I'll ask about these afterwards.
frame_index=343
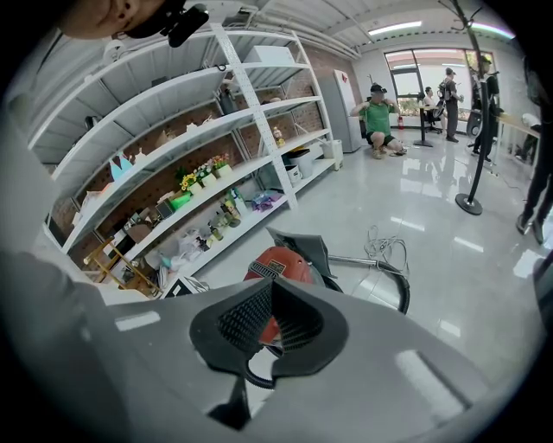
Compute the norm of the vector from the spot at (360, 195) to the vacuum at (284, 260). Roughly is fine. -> About 1.1 m
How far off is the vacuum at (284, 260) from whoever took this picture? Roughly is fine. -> About 0.4 m
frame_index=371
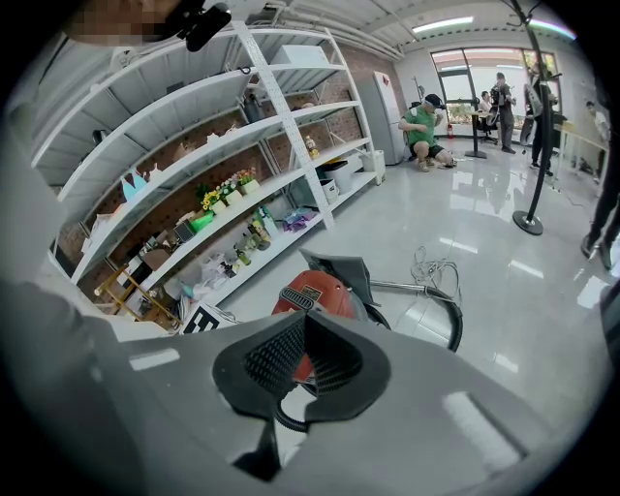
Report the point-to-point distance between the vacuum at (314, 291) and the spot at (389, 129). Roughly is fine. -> About 2.5 m
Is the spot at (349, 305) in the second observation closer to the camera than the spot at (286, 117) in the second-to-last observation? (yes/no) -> Yes
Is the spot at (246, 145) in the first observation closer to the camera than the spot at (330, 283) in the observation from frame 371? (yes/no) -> No
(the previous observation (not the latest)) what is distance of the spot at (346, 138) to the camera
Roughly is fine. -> About 1.9 m
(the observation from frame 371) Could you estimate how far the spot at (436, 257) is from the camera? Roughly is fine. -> About 0.7 m
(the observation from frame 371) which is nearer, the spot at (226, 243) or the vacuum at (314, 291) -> The vacuum at (314, 291)
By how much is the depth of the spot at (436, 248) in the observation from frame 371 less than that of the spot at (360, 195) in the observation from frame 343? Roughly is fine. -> 0.4 m
